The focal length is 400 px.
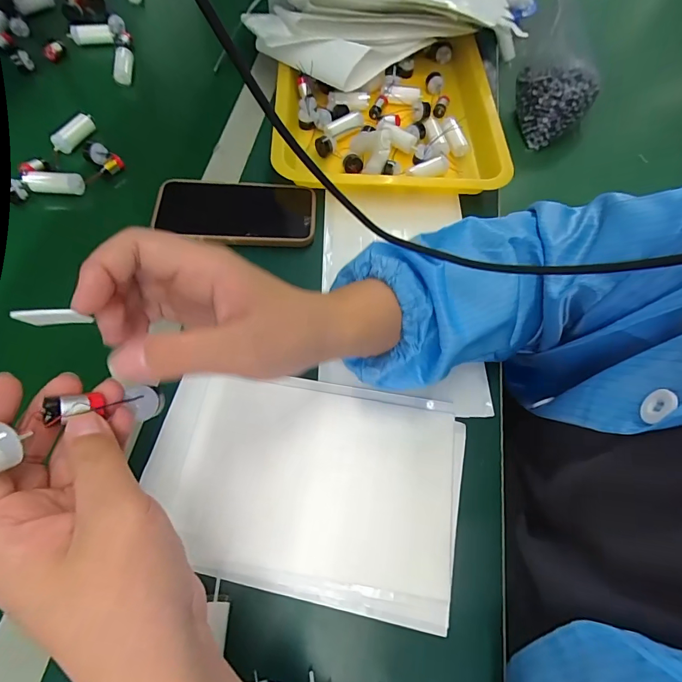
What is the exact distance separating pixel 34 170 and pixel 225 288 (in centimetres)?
38.7

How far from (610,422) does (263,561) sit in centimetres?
24.7

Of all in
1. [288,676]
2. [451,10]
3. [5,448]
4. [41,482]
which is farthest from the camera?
[451,10]

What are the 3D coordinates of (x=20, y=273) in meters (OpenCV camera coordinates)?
(-0.349, -0.073, 0.441)

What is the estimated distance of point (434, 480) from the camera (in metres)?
0.318

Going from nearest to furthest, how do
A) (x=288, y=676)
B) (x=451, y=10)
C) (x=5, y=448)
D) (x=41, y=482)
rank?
(x=5, y=448), (x=41, y=482), (x=288, y=676), (x=451, y=10)

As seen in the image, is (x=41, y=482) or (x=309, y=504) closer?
(x=41, y=482)

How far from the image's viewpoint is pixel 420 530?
0.990ft

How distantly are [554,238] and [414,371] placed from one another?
0.144 m

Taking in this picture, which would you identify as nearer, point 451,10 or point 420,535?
point 420,535

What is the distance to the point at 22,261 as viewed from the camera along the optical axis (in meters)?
0.440

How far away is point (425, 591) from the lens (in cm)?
28.1

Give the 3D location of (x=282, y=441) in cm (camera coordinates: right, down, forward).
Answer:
(-4.6, 8.1, 32.4)

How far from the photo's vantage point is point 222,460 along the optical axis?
31.3 centimetres

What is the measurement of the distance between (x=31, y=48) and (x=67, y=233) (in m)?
0.340

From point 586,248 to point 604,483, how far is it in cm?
16.3

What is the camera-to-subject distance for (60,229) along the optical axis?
45.2 cm

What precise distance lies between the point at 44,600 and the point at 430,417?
0.873 feet

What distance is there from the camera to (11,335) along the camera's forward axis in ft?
1.434

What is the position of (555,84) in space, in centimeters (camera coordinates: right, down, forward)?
(83.0, -99.4, 156.7)

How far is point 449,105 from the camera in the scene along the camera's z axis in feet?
1.721

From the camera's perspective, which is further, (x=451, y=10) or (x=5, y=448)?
(x=451, y=10)

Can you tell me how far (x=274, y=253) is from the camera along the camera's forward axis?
0.430m
